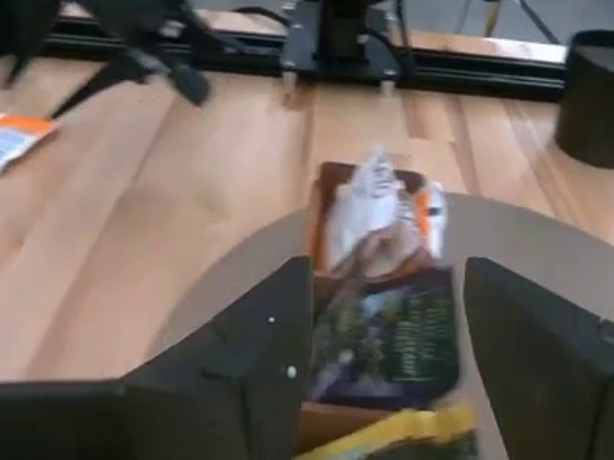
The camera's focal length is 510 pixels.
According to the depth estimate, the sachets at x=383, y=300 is 25.3 centimetres from the camera.
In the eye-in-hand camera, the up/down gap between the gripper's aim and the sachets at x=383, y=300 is 8.4 centimetres down.
